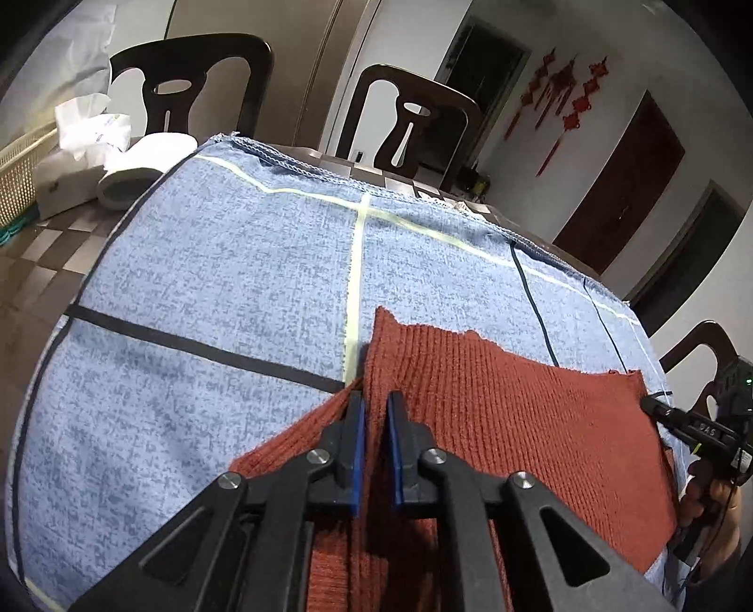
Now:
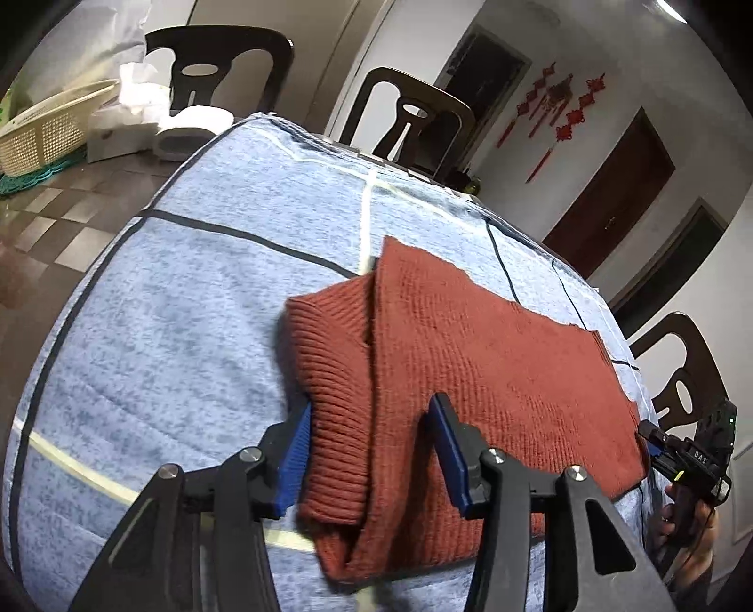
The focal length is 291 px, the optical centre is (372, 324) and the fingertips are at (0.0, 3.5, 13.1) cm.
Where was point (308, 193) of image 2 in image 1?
[275, 245]
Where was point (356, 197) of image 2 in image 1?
[344, 239]
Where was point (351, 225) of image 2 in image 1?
[334, 291]
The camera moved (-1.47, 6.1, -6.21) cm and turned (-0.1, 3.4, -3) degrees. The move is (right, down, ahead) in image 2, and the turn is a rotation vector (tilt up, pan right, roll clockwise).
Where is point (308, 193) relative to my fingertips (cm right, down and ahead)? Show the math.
In image 1: (275, 245)
Lens distortion: small
Corrected for the turn = (275, 245) rotated by (0.1, -3.4, 3) degrees = (260, 237)
Disparity in x = 260 - 308 = -48 px
Pixels from centre = 260 - 372 = -112 px
Depth = (focal length × move right - pixels from centre × move ahead) / disparity = (291 × (-1.47) - (-112) × (-6.21)) / (-48) = (-427.77 - 695.52) / (-48) = -1123.29 / (-48) = 23.4 cm
Right of the camera ≈ -5.7 cm
Down from the camera ≈ -11.5 cm
Offset = (right, down, depth) - fingertips = (-5.7, -11.5, 23.4) - (0.0, 3.5, 13.1) = (-5.7, -15.0, 10.3) cm
Is that point where the fingertips would close? no
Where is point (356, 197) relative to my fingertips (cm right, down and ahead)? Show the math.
In image 1: (344, 239)
Lens distortion: too large to triangulate
Estimated depth ≈ 26.8 cm
Right of the camera ≈ -1.6 cm
Down from the camera ≈ -12.5 cm
Offset = (right, down, depth) - fingertips = (-1.6, -12.5, 26.8) - (0.0, 3.5, 13.1) = (-1.6, -16.0, 13.7) cm
Is that point where the fingertips would close? no
